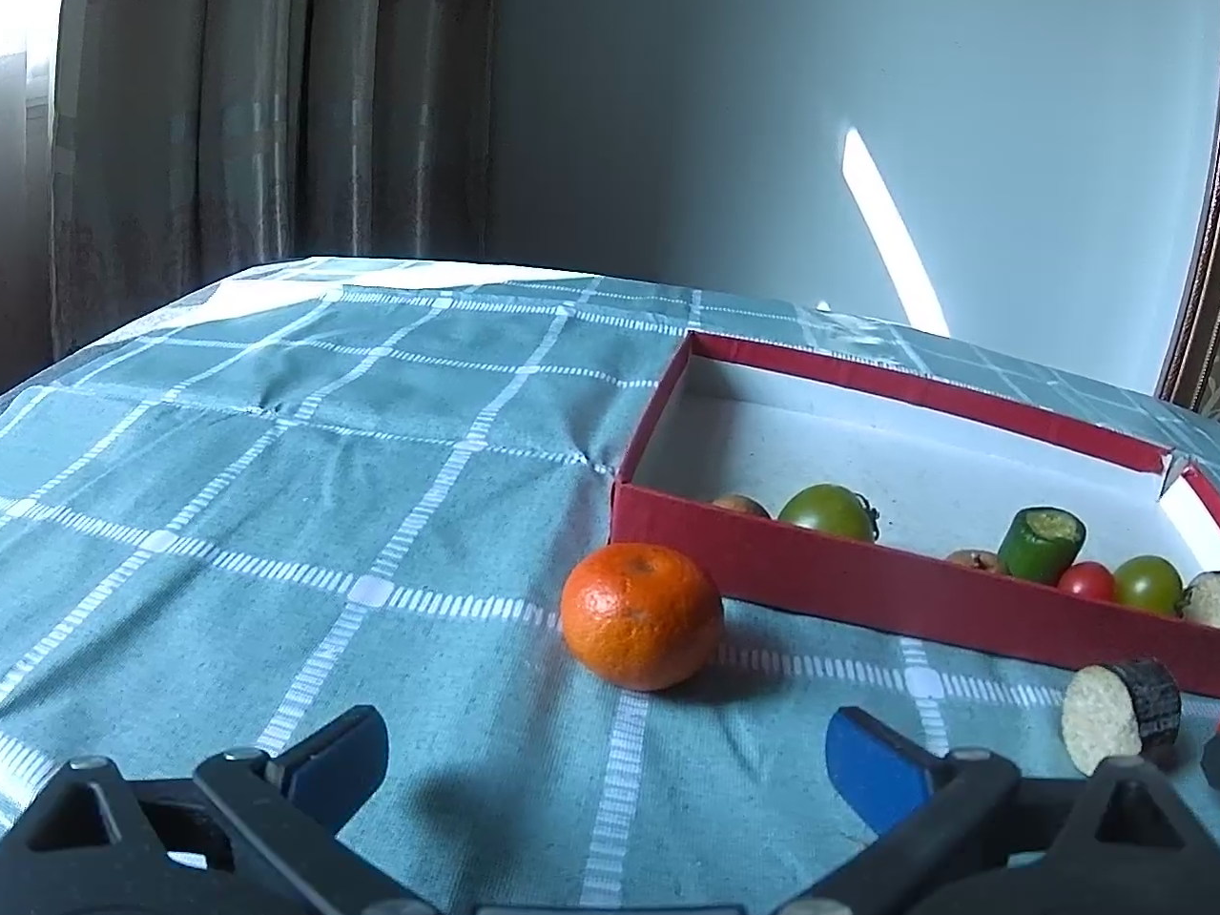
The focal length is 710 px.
If the frame were rotated by two half-turns, where would the orange @ (641, 617) sit relative to the cut chunk, left or right?
A) left
B) right
Answer: A)
If the orange @ (641, 617) were in the middle of the frame, which direction, right or left, would the camera turn to put the cut chunk there instead?
A) right
B) left
Answer: A)
Should a planner that only sees the left half of the picture be able to grasp the box @ (916, 596)?
A) no
B) yes
Answer: A)
Moving the box @ (916, 596) the greatest distance sideways to touch a side border, which border, left or right, would it touch?
A) right
B) left
Answer: B)
